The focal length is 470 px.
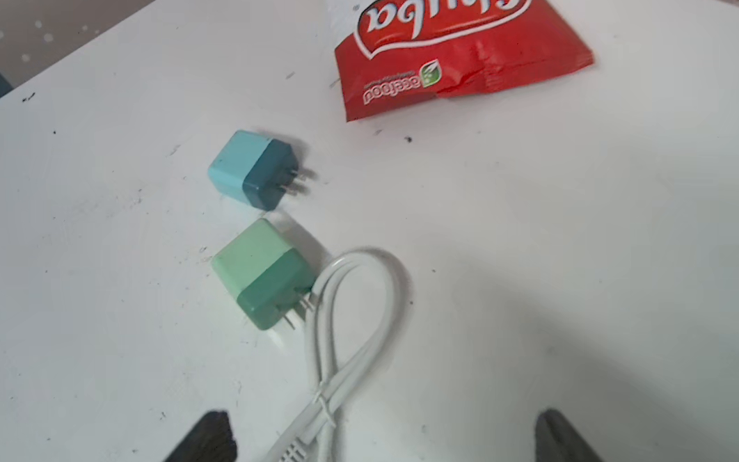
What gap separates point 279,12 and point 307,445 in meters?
0.346

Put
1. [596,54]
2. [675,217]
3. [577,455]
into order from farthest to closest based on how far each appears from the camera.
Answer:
[596,54] → [675,217] → [577,455]

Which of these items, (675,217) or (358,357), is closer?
(358,357)

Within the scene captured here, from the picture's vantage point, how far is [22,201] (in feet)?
1.157

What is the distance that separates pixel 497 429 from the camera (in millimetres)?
238

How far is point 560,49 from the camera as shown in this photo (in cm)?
32.2

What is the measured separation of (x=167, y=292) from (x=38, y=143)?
194 millimetres

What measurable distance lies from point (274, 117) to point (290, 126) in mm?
17

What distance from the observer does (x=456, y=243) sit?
11.30 inches

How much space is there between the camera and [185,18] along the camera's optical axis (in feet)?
1.441

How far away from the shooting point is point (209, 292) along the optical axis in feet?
0.970

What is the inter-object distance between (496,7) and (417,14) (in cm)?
5.9

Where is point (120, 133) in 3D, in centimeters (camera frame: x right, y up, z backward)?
(-19.8, 7.4, -37.3)

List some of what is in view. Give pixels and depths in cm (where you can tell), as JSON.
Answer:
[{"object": "plug", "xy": [288, 460], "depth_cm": 23.6}, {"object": "teal charger", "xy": [255, 171], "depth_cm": 30.0}, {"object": "table", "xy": [730, 225], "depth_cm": 26.7}, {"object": "white cord", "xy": [358, 326]}, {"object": "green charger", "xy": [261, 282], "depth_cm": 26.3}]

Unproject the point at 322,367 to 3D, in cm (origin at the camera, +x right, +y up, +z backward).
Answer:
(-2.5, -6.6, -26.3)

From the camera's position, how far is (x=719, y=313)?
247 millimetres

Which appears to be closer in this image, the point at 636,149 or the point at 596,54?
the point at 636,149

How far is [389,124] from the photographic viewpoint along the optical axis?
339 millimetres
